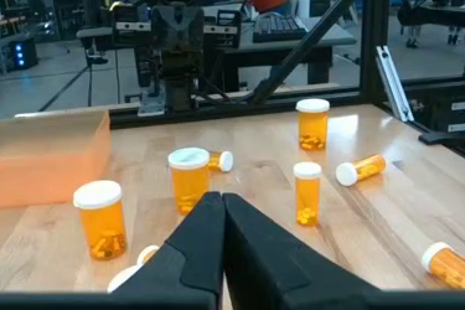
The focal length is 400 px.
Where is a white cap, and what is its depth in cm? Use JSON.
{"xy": [99, 194], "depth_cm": 37.6}
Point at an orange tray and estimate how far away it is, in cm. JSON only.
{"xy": [14, 163], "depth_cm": 48.0}
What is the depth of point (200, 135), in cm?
67.9
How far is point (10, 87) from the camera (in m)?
5.00
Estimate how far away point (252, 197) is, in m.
0.47
